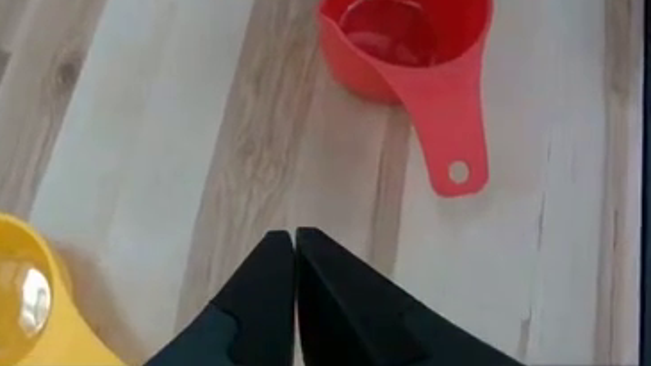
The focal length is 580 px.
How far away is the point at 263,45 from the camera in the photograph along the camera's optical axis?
0.336m

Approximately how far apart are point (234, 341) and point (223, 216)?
247 mm

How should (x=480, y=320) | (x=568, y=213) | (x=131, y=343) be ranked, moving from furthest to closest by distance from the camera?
(x=568, y=213)
(x=480, y=320)
(x=131, y=343)

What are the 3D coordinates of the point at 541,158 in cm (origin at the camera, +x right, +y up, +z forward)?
(11.7, 1.4, 33.9)

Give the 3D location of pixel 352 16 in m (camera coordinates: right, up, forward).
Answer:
(0.015, 0.097, 0.341)

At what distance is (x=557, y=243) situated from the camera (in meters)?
0.326

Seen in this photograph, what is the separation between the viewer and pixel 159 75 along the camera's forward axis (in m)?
0.323

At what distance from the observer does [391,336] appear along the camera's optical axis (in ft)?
0.222

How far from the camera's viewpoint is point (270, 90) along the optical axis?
12.97 inches

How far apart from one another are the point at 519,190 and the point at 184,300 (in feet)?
0.620

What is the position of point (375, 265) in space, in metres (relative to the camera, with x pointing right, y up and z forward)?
(0.024, -0.042, 0.310)

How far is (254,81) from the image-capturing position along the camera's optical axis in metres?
0.330

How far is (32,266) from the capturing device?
281 millimetres

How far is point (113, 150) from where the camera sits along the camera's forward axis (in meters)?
0.307

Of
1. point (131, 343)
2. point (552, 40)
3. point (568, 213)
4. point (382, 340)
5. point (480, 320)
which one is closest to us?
point (382, 340)

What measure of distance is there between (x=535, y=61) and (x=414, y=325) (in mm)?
319

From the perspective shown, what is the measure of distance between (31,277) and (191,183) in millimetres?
96

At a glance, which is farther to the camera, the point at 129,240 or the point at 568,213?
the point at 568,213

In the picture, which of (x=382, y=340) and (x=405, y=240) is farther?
(x=405, y=240)

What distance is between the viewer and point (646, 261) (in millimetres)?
329

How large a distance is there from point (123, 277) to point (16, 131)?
0.105m

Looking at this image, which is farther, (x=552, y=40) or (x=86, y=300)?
(x=552, y=40)

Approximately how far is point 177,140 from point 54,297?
4.34 inches
